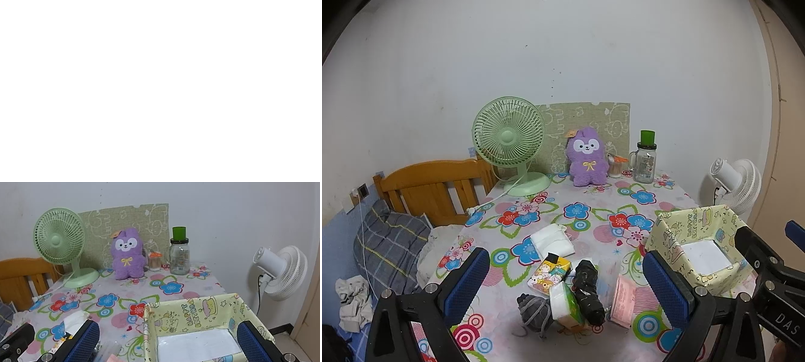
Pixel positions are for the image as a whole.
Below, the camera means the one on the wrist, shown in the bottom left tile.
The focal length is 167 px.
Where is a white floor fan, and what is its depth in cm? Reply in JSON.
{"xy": [280, 272], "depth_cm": 64.6}
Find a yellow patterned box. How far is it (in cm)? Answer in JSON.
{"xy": [204, 340], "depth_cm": 33.1}
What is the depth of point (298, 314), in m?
1.012
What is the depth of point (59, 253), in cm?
50.0
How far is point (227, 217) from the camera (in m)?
0.728
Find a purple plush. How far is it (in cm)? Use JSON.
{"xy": [127, 254], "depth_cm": 63.7}
